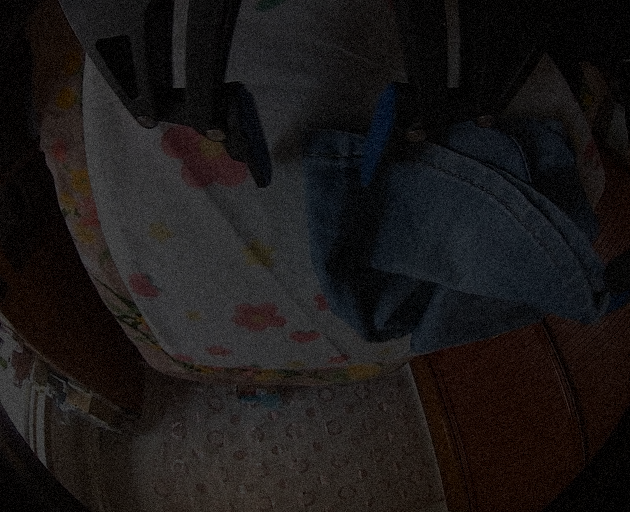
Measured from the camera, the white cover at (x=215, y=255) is 19.6 cm away.
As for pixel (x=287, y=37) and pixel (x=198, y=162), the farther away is pixel (x=198, y=162).
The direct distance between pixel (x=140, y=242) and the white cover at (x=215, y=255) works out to 7.2 cm.
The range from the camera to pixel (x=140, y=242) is 17.5 cm.
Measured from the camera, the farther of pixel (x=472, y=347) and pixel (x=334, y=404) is pixel (x=334, y=404).
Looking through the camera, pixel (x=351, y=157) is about 12.9 cm away.
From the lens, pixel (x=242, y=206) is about 17.1 cm away.
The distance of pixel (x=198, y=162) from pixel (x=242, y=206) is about 4.6 cm.
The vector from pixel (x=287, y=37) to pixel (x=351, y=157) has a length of 8.0 cm.
